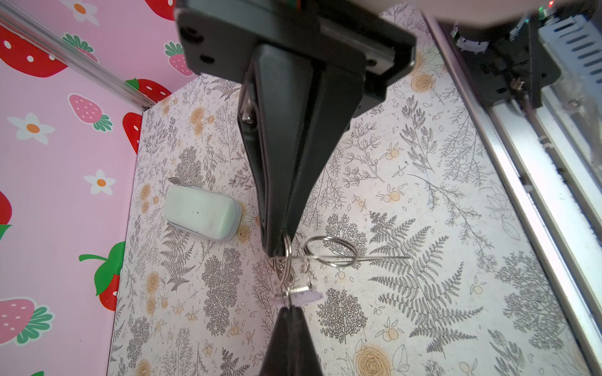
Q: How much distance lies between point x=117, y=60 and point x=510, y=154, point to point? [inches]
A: 32.8 in
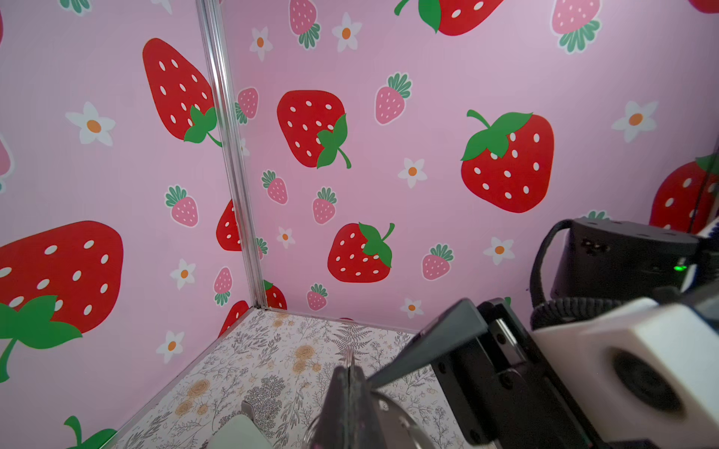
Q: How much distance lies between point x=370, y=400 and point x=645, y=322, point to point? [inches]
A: 3.6 in
